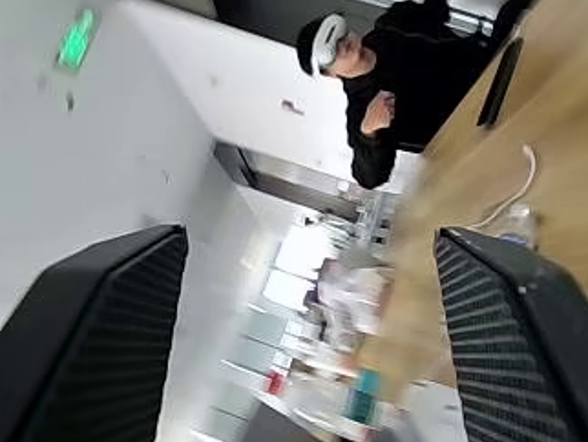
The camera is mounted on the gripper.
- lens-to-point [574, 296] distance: 69 mm.
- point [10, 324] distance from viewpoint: 66 mm.
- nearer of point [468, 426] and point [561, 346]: Point [561, 346].
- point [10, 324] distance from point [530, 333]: 61 mm.
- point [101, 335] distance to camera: 69 mm.
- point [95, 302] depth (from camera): 69 mm.
